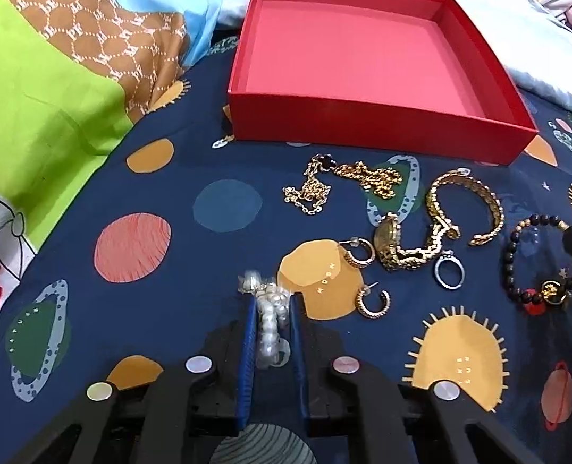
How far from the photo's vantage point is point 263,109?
7.90 inches

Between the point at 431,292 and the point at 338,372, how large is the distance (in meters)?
0.118

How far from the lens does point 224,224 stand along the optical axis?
0.608 feet

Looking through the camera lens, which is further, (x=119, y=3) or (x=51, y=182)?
(x=119, y=3)

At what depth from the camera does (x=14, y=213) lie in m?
0.152

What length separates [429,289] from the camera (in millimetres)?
169

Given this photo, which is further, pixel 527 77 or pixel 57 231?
pixel 527 77

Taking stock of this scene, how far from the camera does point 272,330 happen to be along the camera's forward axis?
0.116 metres

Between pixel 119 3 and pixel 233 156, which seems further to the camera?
pixel 119 3

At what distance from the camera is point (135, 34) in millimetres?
257

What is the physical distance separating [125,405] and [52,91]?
0.694 feet

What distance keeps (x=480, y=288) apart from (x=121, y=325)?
20.1 cm

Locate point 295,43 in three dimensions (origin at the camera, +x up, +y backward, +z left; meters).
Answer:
(0.186, -0.287, -0.011)

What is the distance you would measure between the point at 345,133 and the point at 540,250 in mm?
170

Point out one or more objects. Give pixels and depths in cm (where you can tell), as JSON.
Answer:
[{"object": "silver ring", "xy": [447, 271]}, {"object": "gold watch", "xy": [394, 247], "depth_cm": 16.9}, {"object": "gold bangle", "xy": [469, 202]}, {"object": "white pearl bracelet", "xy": [272, 324]}, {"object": "gold chain", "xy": [380, 180]}, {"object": "empty red box", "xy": [378, 127], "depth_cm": 20.8}]

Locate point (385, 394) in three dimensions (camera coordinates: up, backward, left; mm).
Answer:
(-36, -63, -22)

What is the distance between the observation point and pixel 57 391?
119 mm

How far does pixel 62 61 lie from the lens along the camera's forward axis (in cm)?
18.2
